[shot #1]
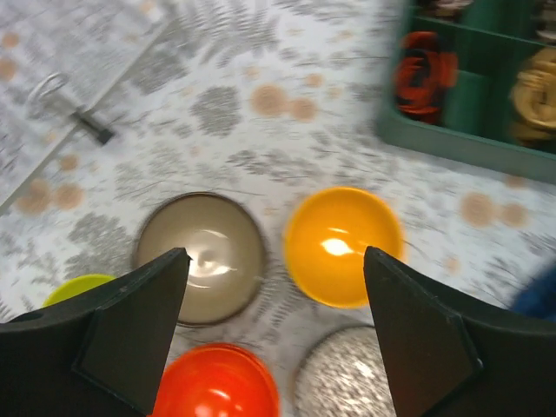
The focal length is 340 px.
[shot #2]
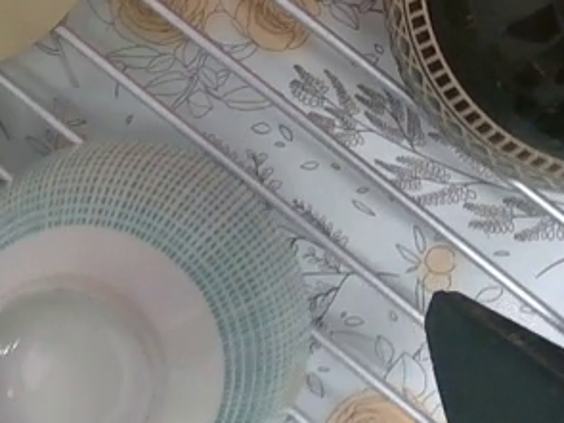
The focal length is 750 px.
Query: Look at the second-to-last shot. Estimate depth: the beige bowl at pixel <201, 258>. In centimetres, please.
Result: I'd estimate 30.6cm.
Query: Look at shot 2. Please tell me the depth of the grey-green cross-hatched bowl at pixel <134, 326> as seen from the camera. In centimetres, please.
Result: The depth is 17.0cm.
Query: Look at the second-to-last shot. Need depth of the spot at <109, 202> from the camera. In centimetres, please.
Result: Approximately 37.8cm.
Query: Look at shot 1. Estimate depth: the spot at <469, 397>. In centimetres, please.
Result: Its depth is about 6.9cm.
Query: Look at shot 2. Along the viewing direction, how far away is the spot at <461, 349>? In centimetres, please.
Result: I'd say 13.4cm.
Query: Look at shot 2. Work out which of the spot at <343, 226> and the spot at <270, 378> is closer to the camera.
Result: Going with the spot at <270, 378>.
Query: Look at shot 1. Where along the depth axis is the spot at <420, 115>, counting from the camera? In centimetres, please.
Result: Estimated at 32.8cm.
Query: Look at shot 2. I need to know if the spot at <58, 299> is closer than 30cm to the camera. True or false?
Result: true
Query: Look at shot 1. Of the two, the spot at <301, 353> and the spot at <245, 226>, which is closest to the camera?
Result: the spot at <245, 226>
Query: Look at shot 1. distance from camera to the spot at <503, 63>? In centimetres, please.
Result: Around 33.8cm.
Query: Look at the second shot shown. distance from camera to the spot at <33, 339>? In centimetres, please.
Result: 16.8cm from the camera.
